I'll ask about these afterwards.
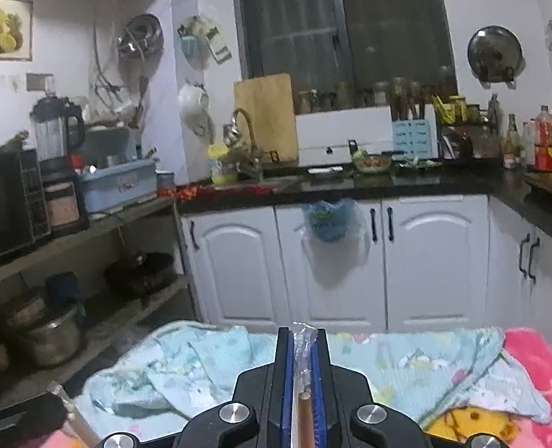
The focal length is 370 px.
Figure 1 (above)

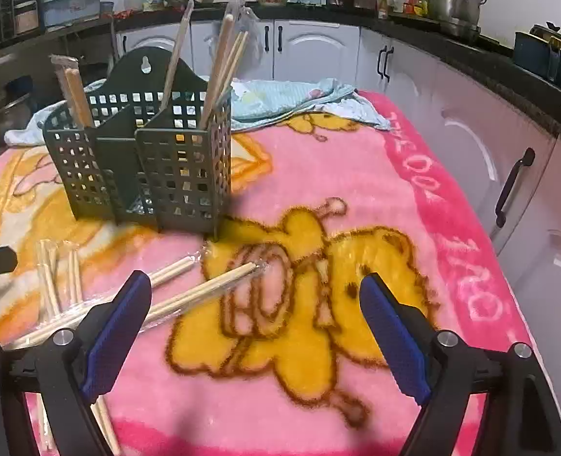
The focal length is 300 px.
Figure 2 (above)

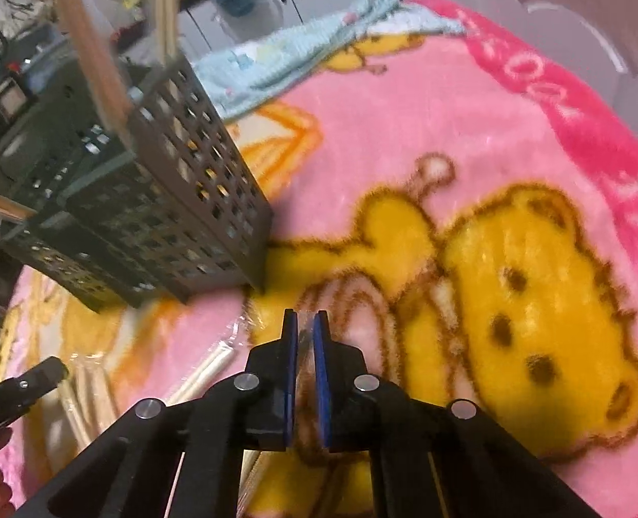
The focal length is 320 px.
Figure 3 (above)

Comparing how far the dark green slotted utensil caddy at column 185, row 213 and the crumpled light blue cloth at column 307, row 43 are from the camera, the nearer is the dark green slotted utensil caddy.
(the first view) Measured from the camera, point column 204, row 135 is 2.0 m away.
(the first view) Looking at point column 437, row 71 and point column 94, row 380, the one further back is point column 437, row 71.
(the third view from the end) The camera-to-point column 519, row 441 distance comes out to 0.3 m.
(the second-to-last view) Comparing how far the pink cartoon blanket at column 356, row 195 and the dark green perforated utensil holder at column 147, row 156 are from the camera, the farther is the pink cartoon blanket.
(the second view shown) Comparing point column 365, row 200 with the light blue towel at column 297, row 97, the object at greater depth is the light blue towel at column 297, row 97.
